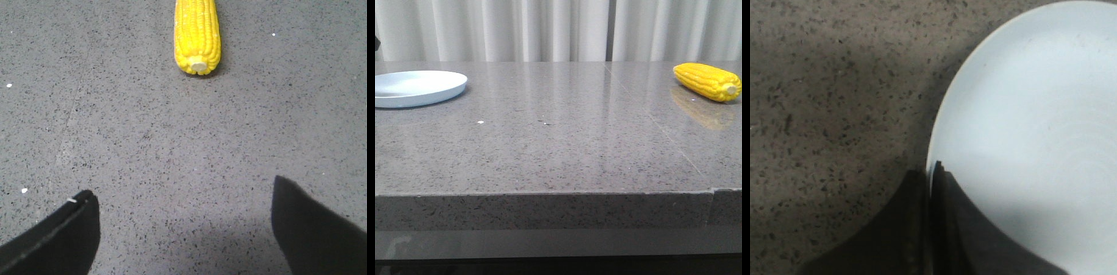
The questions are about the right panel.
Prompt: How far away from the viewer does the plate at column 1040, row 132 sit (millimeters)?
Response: 160 millimeters.

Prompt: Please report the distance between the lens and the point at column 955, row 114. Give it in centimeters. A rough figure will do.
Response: It's about 15 centimeters away.

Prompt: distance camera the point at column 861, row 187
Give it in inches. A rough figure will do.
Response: Roughly 5 inches.

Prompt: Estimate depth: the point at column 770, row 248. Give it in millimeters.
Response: Maybe 122 millimeters.

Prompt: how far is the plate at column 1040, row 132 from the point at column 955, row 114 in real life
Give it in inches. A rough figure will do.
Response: I'd say 2 inches.

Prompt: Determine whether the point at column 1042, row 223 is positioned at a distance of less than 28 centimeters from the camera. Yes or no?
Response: Yes.

